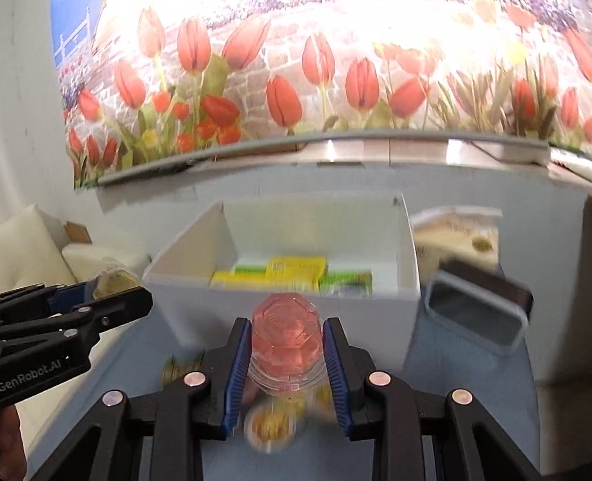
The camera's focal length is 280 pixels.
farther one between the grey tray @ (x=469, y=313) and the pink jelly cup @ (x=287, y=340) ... The grey tray
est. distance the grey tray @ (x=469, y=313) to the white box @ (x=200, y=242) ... 37.6 centimetres
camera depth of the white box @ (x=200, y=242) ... 39.5 centimetres
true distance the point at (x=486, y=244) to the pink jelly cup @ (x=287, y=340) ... 32.0 centimetres
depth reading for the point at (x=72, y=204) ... 90.9 centimetres
